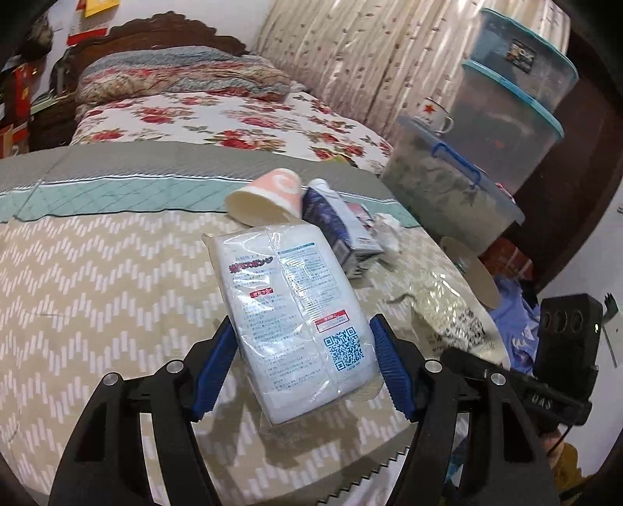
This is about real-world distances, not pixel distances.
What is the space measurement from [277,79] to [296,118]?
46.1 centimetres

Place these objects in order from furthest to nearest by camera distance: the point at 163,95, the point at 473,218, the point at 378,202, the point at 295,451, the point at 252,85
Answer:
the point at 252,85 > the point at 163,95 > the point at 473,218 > the point at 378,202 > the point at 295,451

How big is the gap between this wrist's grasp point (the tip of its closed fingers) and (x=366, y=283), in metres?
0.162

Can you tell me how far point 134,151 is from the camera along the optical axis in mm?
306

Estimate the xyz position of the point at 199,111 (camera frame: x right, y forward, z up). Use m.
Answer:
(-0.434, 0.767, 0.612)

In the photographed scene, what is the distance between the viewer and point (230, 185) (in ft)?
1.048

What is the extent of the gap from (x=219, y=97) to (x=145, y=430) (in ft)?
4.655

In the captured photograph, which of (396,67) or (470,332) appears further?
(396,67)

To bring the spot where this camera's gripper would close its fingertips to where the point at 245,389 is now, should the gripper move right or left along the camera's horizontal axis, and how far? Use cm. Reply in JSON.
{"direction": "left", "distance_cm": 4.2}

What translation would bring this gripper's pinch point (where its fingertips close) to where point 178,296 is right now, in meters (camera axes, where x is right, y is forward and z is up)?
(-0.104, 0.045, 0.006)

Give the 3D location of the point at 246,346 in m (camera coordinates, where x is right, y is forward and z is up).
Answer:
(-0.025, 0.093, -0.035)

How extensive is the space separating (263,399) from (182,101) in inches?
48.91

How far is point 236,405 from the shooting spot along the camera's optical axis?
0.451 ft

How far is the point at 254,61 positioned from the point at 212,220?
2.104 m

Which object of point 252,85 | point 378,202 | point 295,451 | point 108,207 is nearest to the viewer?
point 295,451

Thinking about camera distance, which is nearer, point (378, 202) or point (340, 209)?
point (340, 209)

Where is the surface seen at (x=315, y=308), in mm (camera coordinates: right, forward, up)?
(4, 106, -21)

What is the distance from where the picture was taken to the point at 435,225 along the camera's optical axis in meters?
0.626

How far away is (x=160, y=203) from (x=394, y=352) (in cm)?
27.7

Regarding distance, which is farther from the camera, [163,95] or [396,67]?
[396,67]

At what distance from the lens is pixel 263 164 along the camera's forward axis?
16.16 inches

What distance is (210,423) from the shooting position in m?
0.122

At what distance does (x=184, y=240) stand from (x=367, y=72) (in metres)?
1.570

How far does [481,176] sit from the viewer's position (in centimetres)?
45.7

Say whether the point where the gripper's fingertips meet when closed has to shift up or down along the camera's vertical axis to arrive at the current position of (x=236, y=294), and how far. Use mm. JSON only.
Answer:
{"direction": "up", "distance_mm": 20}

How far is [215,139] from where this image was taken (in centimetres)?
58.8

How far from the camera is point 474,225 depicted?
1.767ft
